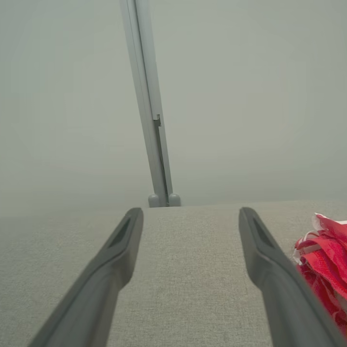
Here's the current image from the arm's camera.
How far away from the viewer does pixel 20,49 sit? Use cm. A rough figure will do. 70 cm, roughly.
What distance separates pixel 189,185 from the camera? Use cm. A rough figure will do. Estimated at 81 cm.
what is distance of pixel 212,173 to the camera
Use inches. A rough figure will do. Estimated at 31 in.
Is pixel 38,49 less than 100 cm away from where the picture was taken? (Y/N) Y
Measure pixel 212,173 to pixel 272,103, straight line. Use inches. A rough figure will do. The distance is about 11 in.
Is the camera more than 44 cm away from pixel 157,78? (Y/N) Y
